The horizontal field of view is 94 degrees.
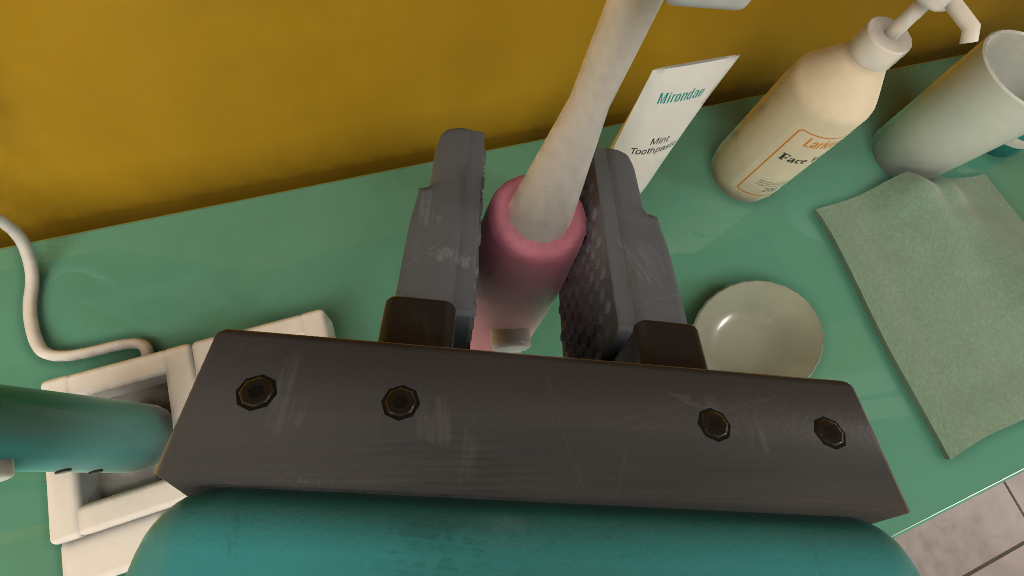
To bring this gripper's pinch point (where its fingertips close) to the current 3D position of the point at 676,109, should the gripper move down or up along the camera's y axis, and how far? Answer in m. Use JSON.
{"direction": "up", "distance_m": 0.062}

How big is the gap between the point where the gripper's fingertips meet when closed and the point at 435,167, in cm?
3.3

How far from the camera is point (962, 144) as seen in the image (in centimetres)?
36.0

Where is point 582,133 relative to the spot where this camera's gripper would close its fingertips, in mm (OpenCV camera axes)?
(7, 1, -56)

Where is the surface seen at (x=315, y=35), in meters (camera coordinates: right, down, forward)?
(-0.098, -0.126, 0.240)

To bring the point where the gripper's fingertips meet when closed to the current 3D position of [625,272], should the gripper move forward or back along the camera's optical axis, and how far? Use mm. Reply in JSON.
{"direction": "back", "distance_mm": 37}

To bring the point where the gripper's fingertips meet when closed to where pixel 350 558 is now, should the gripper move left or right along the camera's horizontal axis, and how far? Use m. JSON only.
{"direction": "left", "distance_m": 0.020}

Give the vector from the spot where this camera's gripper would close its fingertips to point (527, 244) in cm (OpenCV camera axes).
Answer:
(0.0, 1.5, -2.8)

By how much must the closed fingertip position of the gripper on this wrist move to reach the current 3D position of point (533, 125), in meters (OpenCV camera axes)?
(0.013, -0.102, 0.246)

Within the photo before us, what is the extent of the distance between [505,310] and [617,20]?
0.267ft

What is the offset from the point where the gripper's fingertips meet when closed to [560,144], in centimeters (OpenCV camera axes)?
(0.4, 0.1, -5.2)

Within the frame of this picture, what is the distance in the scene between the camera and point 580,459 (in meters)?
0.062

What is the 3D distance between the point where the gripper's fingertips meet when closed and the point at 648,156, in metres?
0.156

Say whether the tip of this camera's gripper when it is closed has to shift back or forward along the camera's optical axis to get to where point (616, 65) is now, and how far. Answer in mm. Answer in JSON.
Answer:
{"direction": "back", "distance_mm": 68}

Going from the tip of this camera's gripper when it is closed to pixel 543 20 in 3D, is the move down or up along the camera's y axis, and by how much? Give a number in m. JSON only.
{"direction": "up", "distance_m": 0.131}

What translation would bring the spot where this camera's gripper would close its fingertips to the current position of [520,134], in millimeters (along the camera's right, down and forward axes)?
(3, -97, 251)

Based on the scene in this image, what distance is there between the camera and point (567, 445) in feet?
0.205

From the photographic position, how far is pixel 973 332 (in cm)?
37.0
